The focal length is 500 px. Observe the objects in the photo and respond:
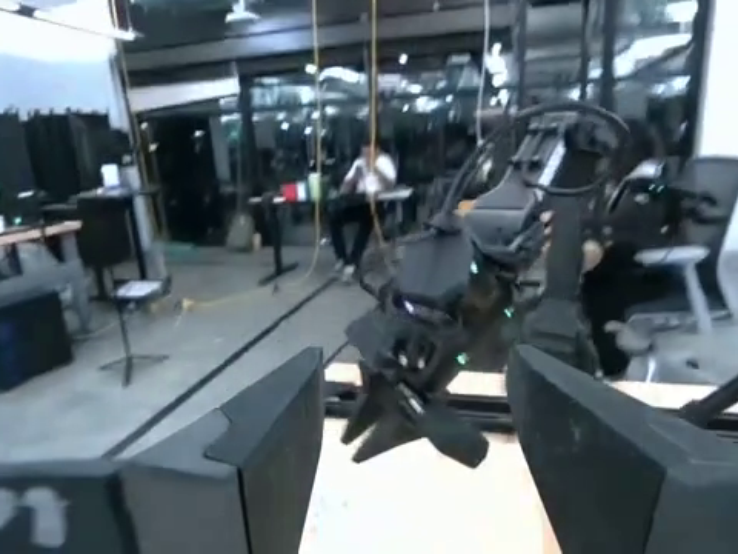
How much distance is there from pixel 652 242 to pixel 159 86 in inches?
195.15

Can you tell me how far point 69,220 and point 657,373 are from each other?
3762 millimetres

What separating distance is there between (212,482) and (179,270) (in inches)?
218.22

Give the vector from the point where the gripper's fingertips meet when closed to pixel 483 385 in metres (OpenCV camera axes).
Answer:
(0.180, 0.161, 0.718)

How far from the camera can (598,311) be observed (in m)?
2.050

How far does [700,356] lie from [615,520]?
10.207 feet

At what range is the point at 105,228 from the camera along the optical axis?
383.4cm

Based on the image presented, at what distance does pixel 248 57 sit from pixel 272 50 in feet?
0.901

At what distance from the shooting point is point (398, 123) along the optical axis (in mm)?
4662

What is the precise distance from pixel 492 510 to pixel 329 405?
12.10 inches

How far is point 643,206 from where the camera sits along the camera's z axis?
1855 mm

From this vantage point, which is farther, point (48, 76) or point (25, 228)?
point (48, 76)

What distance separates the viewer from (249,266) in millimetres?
5254

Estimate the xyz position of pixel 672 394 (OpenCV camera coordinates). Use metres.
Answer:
(0.471, 0.182, 0.758)

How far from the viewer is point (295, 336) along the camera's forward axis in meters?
3.422

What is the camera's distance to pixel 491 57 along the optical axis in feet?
14.363

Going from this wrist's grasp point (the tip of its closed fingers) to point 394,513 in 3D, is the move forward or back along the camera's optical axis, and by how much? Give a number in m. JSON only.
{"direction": "forward", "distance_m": 0.457}

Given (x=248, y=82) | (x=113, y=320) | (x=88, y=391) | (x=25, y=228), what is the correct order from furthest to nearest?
(x=248, y=82) > (x=113, y=320) > (x=25, y=228) > (x=88, y=391)

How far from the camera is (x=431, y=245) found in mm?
395

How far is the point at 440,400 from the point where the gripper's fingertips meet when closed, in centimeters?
33.1

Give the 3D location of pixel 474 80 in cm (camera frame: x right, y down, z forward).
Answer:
(94.5, -175.9, 445.8)

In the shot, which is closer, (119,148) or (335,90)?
(119,148)

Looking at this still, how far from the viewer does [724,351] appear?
264.7cm

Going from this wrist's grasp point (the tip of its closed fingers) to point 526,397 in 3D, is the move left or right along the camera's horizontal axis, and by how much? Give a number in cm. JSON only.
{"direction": "right", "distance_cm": 1.8}

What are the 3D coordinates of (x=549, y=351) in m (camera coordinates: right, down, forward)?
(0.223, 0.092, 0.610)

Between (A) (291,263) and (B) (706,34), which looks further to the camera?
(A) (291,263)

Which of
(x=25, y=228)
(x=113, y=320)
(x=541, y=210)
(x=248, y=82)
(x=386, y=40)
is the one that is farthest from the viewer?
(x=248, y=82)
